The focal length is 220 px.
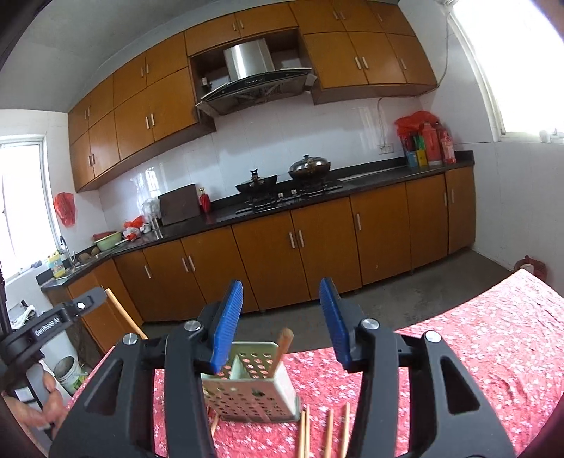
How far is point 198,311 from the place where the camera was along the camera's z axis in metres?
1.532

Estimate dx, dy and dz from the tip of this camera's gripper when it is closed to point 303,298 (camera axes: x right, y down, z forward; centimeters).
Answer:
(15.4, 46.1, 136.5)

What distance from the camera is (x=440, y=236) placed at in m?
1.346

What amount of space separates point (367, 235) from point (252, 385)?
131.2cm

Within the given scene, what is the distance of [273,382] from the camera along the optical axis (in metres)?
0.192

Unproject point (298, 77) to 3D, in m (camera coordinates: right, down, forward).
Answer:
(0.116, -1.065, 1.258)

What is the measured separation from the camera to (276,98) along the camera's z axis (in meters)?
1.624

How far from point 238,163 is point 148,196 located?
3.307 ft

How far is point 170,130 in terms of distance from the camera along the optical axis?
1.380 meters

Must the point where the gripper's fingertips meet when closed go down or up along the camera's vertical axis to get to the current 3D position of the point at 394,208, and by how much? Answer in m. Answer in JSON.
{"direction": "up", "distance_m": 0.175}

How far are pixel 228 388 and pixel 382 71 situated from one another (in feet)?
6.410

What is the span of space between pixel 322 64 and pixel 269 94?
497 millimetres

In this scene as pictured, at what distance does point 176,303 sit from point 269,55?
208.5 centimetres

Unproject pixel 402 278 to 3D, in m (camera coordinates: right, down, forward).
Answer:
(0.932, 0.387, 1.469)

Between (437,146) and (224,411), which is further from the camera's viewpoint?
(437,146)

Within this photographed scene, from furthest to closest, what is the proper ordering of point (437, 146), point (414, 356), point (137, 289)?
1. point (137, 289)
2. point (437, 146)
3. point (414, 356)

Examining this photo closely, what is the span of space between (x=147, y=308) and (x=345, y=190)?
1.842m

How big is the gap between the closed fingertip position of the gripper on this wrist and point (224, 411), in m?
0.280

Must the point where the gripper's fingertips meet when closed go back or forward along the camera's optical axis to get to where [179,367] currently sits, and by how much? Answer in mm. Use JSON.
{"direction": "back", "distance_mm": 71}

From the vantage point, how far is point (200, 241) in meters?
1.375

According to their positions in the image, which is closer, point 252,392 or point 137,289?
point 252,392

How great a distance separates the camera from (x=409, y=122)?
4.999 ft

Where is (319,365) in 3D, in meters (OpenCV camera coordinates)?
(0.069, 0.251, 0.340)

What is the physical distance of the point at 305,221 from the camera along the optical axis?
1339 mm

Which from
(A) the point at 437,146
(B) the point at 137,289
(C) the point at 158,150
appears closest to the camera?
(A) the point at 437,146

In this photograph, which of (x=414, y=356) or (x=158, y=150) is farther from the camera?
(x=158, y=150)

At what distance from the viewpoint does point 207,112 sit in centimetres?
150.5
